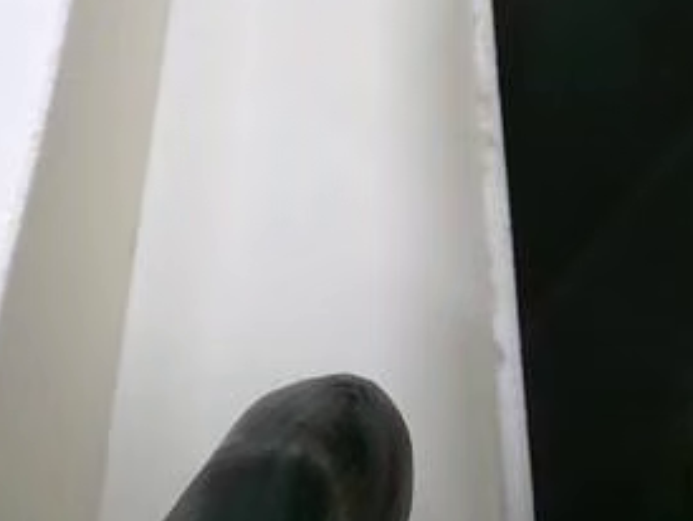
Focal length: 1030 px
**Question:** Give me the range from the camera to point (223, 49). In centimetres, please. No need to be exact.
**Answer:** About 21 cm

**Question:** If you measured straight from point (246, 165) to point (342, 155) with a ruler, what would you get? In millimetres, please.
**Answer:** About 18 mm

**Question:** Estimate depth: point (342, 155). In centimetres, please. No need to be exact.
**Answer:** About 20 cm

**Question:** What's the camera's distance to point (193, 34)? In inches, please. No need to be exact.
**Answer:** About 9 in

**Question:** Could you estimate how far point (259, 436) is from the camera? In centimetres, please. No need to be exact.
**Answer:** About 8 cm

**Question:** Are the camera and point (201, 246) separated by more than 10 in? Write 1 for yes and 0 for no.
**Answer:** 0

